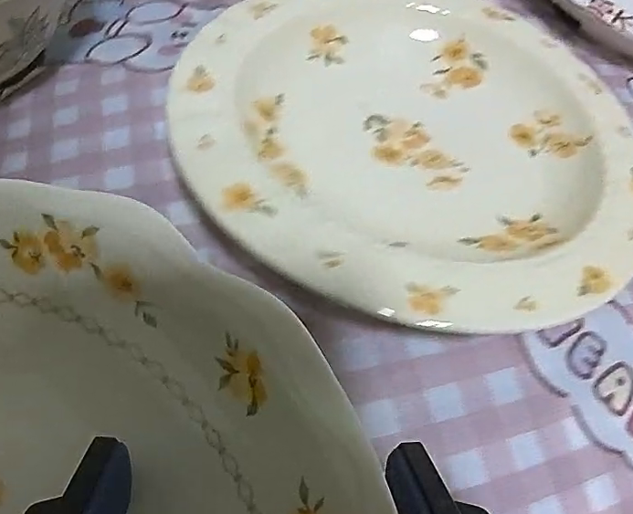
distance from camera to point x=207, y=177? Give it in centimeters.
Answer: 18.3 centimeters
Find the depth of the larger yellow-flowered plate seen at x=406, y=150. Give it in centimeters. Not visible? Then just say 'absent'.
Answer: 23.7 centimeters
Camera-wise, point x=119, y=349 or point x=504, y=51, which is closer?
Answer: point x=119, y=349
